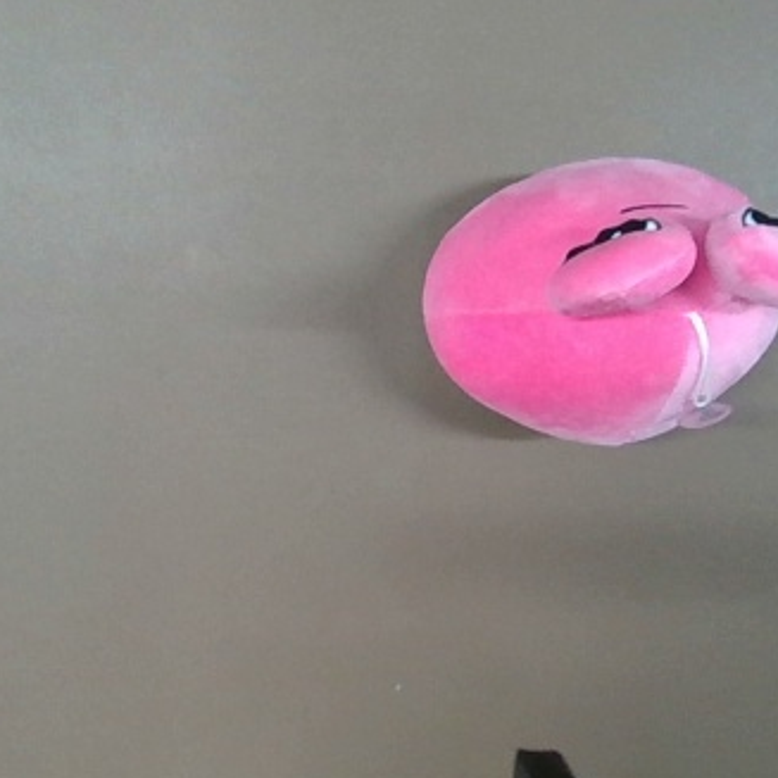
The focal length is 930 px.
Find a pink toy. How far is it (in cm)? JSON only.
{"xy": [607, 293], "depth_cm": 38.2}
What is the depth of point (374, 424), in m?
0.593
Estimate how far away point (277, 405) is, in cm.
59.4
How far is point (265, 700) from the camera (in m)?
0.635
